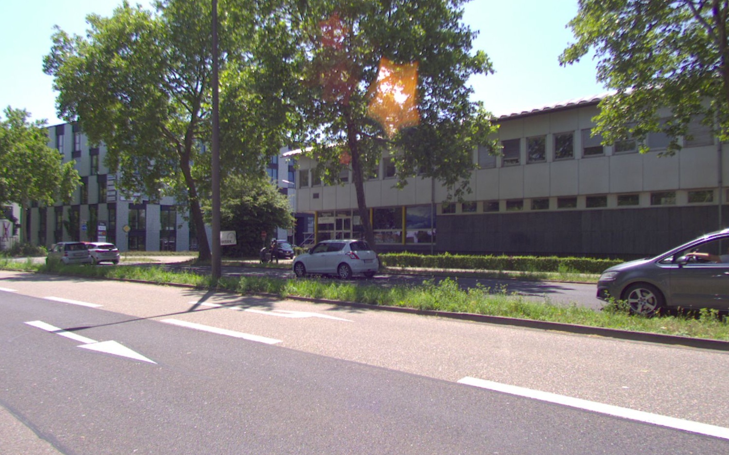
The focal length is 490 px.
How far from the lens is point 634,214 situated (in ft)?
82.3

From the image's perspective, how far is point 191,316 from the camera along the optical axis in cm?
962

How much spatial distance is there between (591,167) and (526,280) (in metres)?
12.0

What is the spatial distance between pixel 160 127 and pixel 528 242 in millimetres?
22839

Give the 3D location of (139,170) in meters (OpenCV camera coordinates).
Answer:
(-16.05, -3.93, 34.12)

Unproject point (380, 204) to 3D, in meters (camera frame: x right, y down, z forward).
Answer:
(1.11, -1.59, 35.09)

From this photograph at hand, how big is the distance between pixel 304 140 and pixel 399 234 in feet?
53.0

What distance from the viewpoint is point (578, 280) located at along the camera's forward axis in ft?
53.1

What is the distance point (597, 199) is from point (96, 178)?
201 ft

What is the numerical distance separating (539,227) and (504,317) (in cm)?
2104

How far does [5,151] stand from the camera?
4972 centimetres

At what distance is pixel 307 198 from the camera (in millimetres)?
40132

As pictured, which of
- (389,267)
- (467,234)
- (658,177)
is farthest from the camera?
(467,234)

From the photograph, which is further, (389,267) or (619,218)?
(619,218)

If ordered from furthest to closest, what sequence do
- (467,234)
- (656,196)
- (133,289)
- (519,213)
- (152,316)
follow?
(467,234)
(519,213)
(656,196)
(133,289)
(152,316)

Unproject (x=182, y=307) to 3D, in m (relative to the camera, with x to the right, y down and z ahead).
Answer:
(-4.20, 1.79, 11.06)

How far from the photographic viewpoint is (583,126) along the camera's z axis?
2633cm

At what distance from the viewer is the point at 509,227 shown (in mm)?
29295

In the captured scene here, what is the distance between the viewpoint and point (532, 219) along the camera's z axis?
28428 millimetres

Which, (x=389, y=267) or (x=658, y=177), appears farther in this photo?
(x=658, y=177)

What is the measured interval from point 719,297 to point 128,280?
56.8ft

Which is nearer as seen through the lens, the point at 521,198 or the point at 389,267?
the point at 389,267

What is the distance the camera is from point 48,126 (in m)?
59.4
